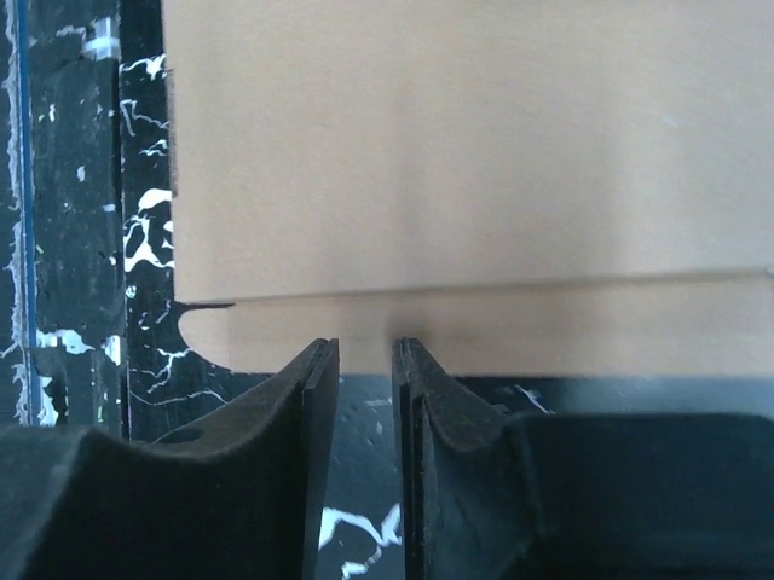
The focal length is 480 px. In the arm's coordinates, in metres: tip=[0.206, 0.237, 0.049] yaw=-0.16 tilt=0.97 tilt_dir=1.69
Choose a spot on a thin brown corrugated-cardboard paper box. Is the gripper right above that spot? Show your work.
Thin brown corrugated-cardboard paper box: pixel (391, 148)
Spot straight below the gripper: (366, 347)
Gap right in the picture: about 0.009 m
Gap up in the picture: about 0.063 m
Picture right, in the arm's axes = (cos(yaw), sin(yaw)) = (cos(-0.16), sin(-0.16)) = (0.987, -0.159)
Picture up, in the arm's axes = (-sin(yaw), cos(yaw)) = (0.159, 0.987)
Move = gap right * picture right + gap up * picture up = 0.009 * (0.987, -0.159) + 0.063 * (0.159, 0.987) = (0.019, 0.061) m
Goal = tip + move = (0.206, 0.237) + (0.019, 0.061) = (0.225, 0.298) m
Distance to move = sqrt(0.019^2 + 0.061^2) = 0.064 m
Lined up (within 0.02 m)? 0.064 >= 0.02, so no
